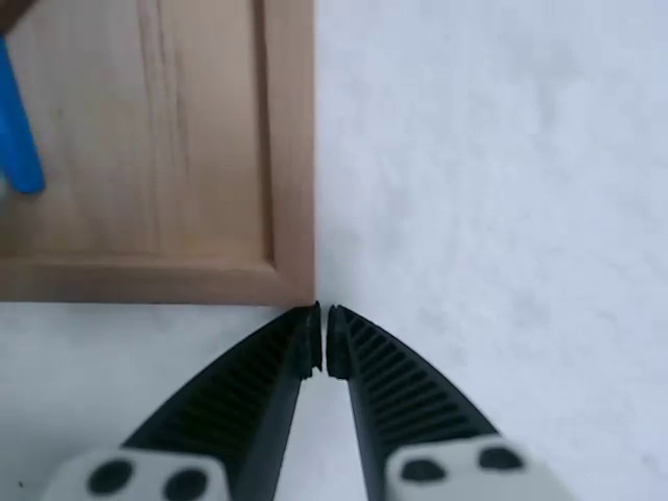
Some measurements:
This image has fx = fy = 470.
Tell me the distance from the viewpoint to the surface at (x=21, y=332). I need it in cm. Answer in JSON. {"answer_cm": 13}
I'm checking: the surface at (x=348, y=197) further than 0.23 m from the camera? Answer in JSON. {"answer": false}
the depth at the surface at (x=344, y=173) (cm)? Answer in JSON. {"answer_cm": 11}
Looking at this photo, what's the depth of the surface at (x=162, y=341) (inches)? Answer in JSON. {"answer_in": 5}
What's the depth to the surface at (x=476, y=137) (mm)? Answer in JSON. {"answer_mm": 108}
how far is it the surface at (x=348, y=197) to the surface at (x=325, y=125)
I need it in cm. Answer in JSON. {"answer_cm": 2}
